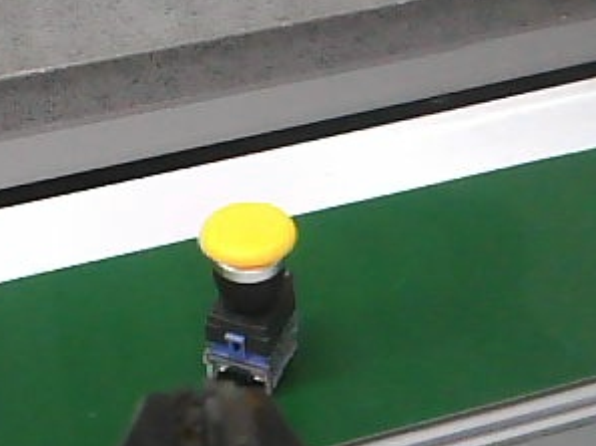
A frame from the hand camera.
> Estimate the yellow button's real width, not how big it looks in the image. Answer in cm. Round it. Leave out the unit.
4
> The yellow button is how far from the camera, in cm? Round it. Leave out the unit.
37
